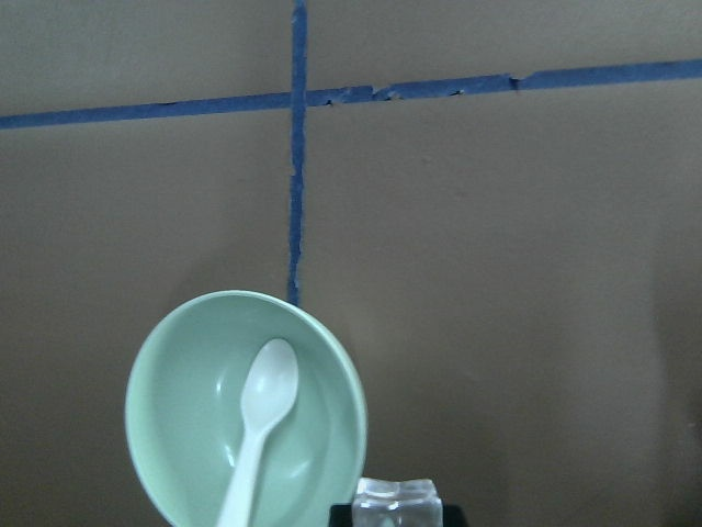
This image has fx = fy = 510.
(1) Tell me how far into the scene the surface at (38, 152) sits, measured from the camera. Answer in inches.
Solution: 14.7 inches
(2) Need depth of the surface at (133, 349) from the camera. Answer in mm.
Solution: 344 millimeters
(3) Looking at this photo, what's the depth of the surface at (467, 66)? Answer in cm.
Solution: 28.8 centimeters
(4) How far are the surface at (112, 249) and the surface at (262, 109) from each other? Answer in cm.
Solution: 14.4 centimeters
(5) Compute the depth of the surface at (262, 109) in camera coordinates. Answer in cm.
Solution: 32.3 centimeters
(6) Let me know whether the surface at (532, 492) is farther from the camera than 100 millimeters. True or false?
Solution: true
